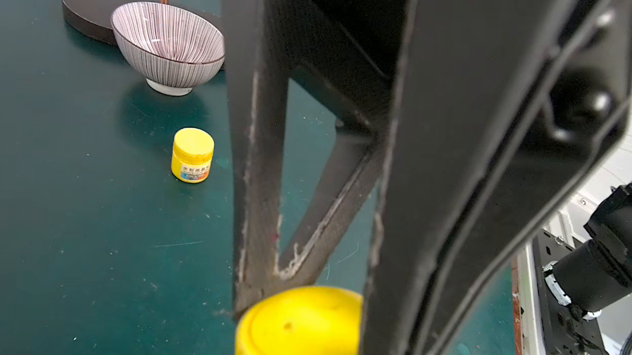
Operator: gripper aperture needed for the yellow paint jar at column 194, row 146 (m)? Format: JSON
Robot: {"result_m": 0.032}
